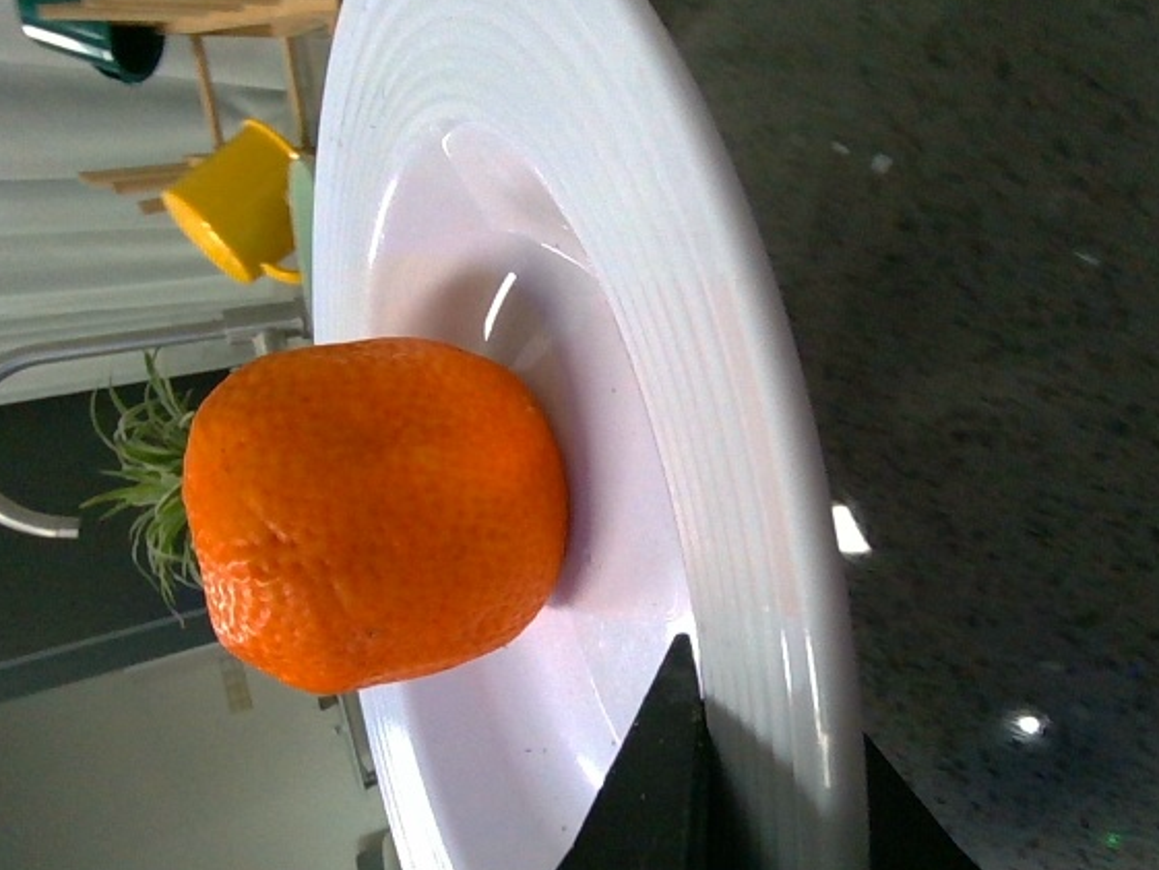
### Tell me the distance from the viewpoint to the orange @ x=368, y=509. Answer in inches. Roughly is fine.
6in or so.

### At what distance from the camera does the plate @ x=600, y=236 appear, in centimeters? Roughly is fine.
Its depth is about 9cm.

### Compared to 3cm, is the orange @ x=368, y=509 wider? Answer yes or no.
yes

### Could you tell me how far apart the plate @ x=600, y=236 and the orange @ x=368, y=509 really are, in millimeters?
76mm or so.

